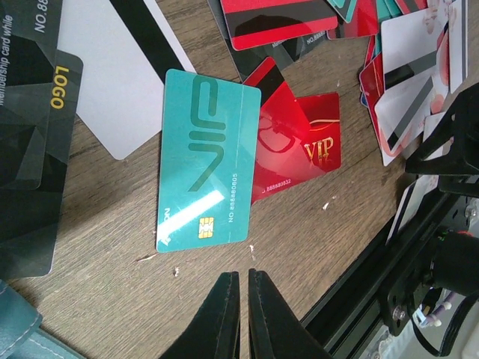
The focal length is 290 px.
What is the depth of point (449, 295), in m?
0.386
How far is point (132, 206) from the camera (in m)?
0.130
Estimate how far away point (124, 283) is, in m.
0.134
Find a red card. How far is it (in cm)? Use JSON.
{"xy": [257, 22], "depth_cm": 15.1}
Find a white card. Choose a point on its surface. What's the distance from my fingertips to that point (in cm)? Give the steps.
Where the fingertips would meet: pixel (244, 288), depth: about 9.5 cm
White card: pixel (120, 101), depth: about 12.0 cm
Ahead = object depth - fingertip depth = 12.0 - 9.5 = 2.5 cm
Right of the fingertips: about -5.1 cm
Down from the fingertips: about -6.8 cm
Distance = sqrt(ahead^2 + right^2 + down^2) = sqrt(2.5^2 + (-5.1)^2 + (-6.8)^2) = 8.9 cm
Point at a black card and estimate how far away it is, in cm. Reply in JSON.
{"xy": [28, 212], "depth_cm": 10.7}
